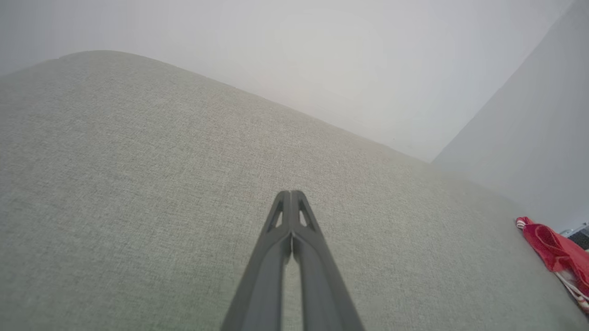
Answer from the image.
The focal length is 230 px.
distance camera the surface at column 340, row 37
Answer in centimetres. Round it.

56 centimetres

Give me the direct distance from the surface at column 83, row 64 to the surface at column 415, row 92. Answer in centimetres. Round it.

73 centimetres

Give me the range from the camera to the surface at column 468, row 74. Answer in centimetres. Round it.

60 centimetres

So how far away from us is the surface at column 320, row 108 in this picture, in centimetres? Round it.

67 centimetres

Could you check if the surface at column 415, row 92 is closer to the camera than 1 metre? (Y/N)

Y

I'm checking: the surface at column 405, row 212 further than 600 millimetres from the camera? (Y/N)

N

